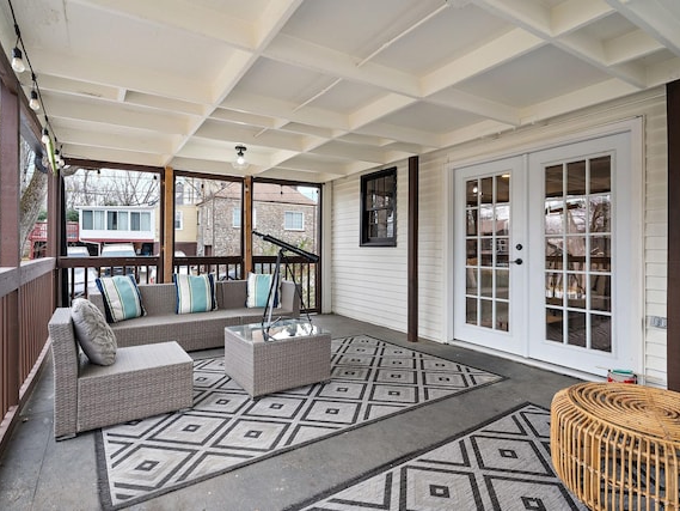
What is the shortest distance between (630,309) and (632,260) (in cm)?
41

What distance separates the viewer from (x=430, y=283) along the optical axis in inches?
201

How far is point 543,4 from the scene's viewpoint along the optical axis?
2185 mm

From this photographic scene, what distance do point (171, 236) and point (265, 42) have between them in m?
3.95

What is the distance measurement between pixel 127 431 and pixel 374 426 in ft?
5.26

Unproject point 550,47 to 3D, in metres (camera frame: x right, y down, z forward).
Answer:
(1.42, -1.40, 2.62)

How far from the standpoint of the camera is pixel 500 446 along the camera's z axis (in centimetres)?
235

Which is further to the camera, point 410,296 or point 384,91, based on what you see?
point 410,296

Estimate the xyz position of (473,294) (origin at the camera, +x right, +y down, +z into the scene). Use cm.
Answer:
(160, 47, 465)

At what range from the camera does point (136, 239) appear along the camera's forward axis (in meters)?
7.03

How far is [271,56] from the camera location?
2.50m

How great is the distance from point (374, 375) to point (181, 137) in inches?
136

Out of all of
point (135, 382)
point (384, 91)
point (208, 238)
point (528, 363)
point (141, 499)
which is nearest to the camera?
point (141, 499)

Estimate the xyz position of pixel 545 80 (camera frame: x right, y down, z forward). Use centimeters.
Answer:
(166, -141, 314)

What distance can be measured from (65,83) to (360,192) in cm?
408

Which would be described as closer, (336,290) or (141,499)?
(141,499)

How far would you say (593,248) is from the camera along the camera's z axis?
11.6 feet

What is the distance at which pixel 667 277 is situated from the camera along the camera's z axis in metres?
2.87

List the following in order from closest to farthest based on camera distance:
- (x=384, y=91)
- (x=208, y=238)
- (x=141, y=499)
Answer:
(x=141, y=499) < (x=384, y=91) < (x=208, y=238)

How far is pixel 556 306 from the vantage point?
12.6ft

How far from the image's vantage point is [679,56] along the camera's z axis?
254 centimetres

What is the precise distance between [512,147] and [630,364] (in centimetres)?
231
